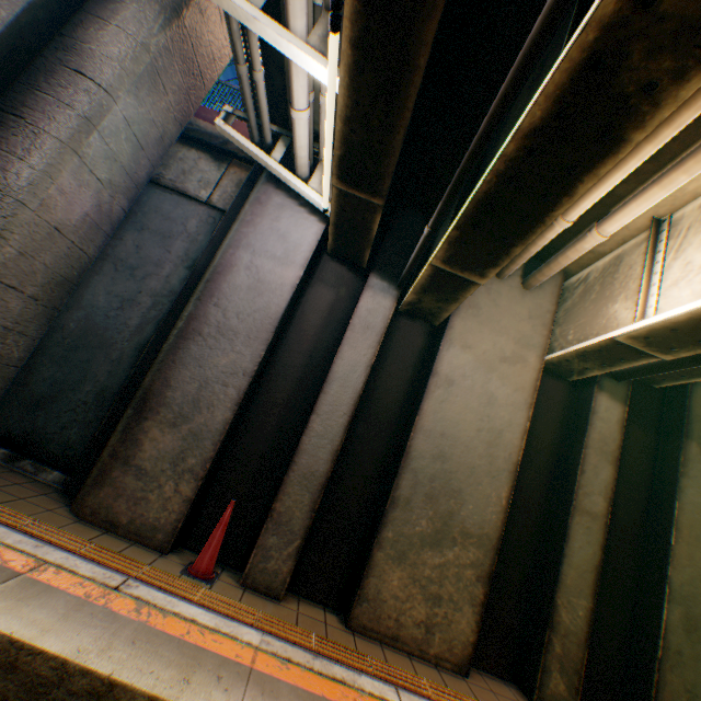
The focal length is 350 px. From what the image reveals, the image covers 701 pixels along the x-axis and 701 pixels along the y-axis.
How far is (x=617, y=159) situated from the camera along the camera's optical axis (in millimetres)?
2230

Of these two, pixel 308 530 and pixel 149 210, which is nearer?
pixel 308 530

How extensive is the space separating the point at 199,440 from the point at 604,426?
5.59 metres

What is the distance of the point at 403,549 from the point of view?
14.4 feet

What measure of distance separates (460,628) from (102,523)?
14.6ft

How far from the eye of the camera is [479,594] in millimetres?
4348

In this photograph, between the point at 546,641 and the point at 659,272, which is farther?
the point at 546,641

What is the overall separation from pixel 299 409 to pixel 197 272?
272 cm

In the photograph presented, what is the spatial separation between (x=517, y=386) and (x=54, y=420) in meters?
6.76

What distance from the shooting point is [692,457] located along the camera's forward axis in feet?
16.6

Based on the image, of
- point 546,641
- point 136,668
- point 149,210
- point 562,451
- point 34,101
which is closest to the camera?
point 136,668

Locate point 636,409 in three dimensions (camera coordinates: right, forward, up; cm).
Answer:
(455, 557, -93)

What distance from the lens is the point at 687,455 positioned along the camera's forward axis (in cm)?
507

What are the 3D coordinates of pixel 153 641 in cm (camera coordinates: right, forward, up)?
(-151, 270, -224)

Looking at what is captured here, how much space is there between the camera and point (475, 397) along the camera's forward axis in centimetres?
497

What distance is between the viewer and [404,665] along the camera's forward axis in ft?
12.5

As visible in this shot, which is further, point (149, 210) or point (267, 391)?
point (149, 210)

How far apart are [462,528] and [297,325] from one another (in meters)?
3.59

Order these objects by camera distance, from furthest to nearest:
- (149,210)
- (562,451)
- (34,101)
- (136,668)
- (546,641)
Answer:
(149,210) → (562,451) → (546,641) → (34,101) → (136,668)

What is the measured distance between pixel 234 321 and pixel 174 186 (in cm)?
322

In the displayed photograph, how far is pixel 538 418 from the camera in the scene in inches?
211

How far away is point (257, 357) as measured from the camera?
15.7 feet

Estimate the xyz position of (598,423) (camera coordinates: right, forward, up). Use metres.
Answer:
(3.57, 5.05, -1.05)
